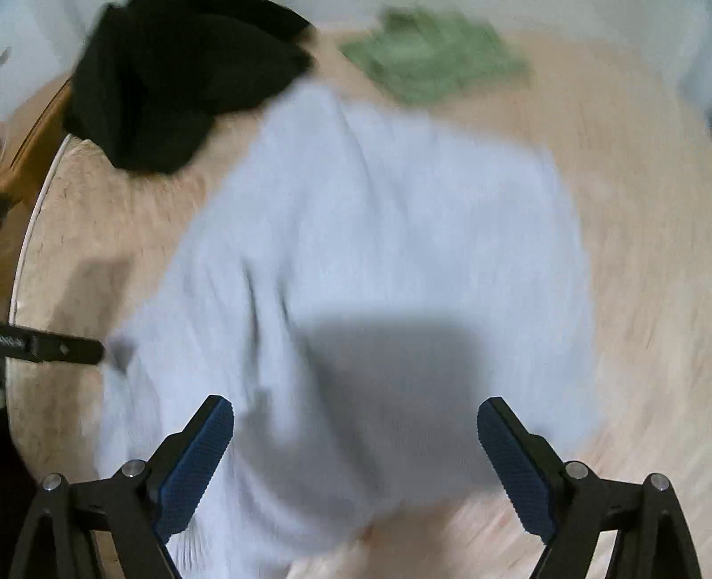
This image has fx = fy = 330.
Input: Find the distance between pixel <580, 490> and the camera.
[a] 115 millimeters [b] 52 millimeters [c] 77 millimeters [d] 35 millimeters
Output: b
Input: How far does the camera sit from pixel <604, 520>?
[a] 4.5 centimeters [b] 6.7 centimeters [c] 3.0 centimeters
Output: a
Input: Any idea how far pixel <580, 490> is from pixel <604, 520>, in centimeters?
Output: 1.0 centimeters
